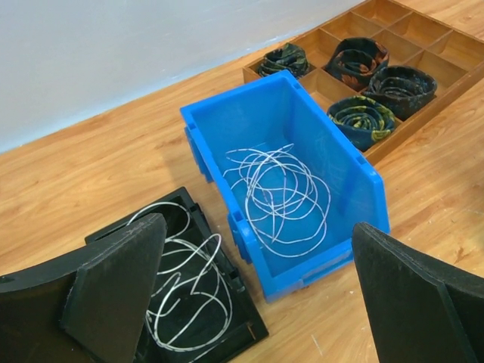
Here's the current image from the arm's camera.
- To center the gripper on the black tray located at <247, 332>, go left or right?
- left
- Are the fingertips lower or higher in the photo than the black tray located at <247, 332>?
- higher
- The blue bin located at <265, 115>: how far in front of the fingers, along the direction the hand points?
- 29.0 centimetres
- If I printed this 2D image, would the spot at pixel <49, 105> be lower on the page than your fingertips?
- no
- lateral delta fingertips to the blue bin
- 0.5 centimetres right
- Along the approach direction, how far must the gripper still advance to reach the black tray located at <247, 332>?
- 1.3 centimetres
